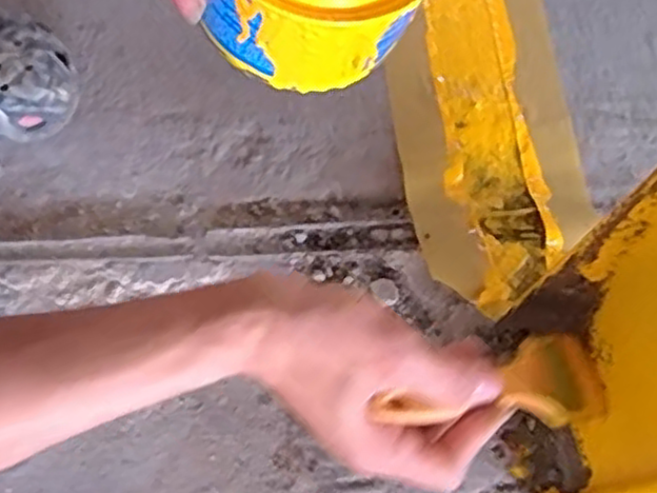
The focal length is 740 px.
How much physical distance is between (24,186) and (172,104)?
0.413 feet

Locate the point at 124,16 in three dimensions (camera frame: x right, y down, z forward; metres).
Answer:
(-0.168, -0.190, 0.595)

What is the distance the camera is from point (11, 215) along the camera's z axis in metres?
0.52

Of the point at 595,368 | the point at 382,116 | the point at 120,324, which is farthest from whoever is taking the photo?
the point at 382,116

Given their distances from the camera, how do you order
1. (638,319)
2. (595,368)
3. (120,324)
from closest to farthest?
(120,324) → (638,319) → (595,368)

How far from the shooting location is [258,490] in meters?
0.47

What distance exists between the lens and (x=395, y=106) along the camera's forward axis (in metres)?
0.58

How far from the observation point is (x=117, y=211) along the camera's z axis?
0.53 m

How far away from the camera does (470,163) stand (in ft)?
1.86

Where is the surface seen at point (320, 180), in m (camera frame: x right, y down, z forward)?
(-0.006, -0.049, 0.548)

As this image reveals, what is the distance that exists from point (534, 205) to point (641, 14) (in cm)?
22.3

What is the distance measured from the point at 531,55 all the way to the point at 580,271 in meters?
0.28

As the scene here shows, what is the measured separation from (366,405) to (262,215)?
235mm

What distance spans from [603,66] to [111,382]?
0.49 m

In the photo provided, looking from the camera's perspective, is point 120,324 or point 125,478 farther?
point 125,478

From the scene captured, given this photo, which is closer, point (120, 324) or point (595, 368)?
point (120, 324)

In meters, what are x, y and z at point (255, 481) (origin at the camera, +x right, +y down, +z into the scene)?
(-0.046, 0.146, 0.468)

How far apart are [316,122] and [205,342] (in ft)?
0.97

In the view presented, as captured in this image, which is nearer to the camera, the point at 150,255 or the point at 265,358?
the point at 265,358

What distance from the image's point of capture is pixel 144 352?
31.2 cm

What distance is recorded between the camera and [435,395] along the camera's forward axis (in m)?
0.34

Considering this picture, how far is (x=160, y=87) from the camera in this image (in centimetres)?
57.3

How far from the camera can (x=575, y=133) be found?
0.59m
